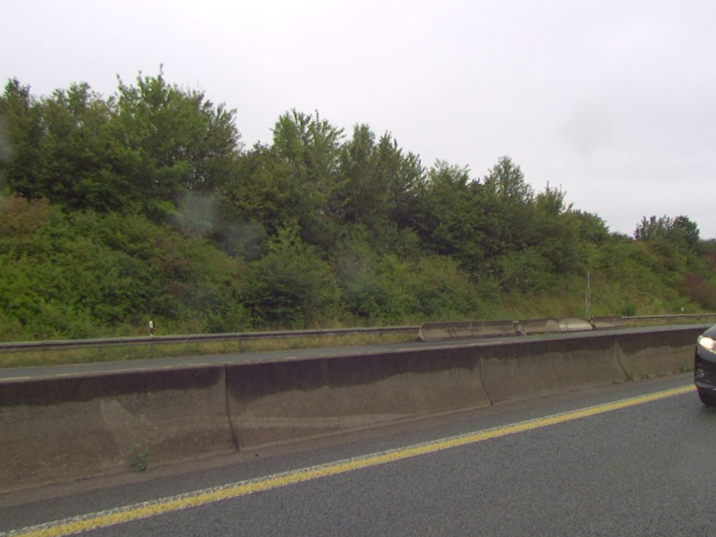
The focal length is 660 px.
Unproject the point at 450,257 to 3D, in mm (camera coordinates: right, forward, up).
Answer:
(6445, 46545, 753)

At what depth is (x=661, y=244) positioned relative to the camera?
74935mm

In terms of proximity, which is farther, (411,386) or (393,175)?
(393,175)

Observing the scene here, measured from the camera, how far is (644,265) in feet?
230

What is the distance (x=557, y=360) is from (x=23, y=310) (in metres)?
21.5

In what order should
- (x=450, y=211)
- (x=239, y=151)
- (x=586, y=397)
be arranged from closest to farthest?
1. (x=586, y=397)
2. (x=239, y=151)
3. (x=450, y=211)

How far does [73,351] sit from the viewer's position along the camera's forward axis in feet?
74.5

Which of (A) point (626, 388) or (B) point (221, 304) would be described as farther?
(B) point (221, 304)

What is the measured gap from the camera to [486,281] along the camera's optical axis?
48232 millimetres

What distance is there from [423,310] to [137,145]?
63.8 feet

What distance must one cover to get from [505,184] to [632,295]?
20.5 metres

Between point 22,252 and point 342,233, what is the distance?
21334mm

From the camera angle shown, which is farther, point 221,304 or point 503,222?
point 503,222

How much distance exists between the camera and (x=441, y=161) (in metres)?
56.3

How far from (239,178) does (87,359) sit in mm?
17714

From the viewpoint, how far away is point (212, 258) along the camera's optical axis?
1256 inches

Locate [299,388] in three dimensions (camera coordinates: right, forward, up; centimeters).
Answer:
(-62, 690, -122)

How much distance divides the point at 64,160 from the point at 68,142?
2267 mm

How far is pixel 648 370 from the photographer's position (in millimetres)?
11983

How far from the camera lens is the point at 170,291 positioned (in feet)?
98.4

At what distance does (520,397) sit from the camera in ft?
30.5

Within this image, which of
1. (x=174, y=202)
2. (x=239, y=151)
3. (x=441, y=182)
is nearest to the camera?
(x=174, y=202)

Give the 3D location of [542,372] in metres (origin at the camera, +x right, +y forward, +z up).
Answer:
(2.76, 9.94, -1.49)
